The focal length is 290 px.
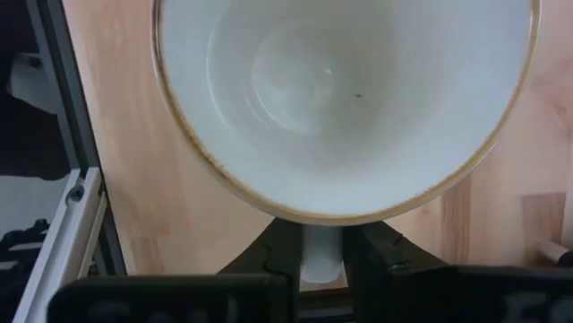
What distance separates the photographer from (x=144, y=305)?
0.036 m

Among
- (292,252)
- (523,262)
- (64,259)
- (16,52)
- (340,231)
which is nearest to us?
(292,252)

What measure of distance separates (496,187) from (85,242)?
27.7cm

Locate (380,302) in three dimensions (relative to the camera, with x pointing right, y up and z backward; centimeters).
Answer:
(2.2, -3.3, -6.9)

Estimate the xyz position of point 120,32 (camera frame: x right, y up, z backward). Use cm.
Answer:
(-10.6, 8.3, -18.3)

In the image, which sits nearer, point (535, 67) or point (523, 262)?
point (535, 67)

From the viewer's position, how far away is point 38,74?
0.190m

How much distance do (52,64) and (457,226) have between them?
0.295m

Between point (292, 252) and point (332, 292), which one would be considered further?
point (332, 292)

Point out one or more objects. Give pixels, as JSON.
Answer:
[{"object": "white mug", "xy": [345, 107]}]

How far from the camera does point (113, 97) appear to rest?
0.191m

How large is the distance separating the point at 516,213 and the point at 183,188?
0.775ft

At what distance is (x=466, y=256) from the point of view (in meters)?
0.211

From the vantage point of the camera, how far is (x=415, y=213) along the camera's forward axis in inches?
8.07

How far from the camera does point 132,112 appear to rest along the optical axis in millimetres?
193

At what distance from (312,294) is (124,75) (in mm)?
200

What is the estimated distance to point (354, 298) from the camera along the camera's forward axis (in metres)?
0.087

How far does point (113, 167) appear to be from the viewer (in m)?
0.201
